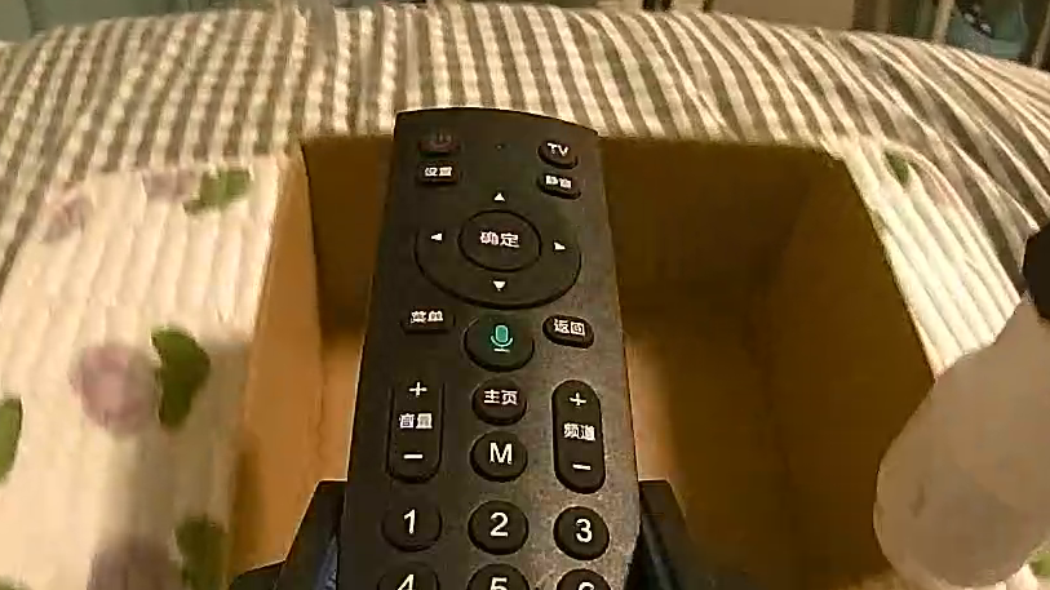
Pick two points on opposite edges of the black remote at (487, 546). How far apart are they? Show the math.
Real size ≈ 3.9 cm
Edges: (340, 546), (634, 546)
Size in pixels = 634 - 340 = 294 px
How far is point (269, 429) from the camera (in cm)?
23.2
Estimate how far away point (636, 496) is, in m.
0.11
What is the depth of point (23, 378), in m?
0.31
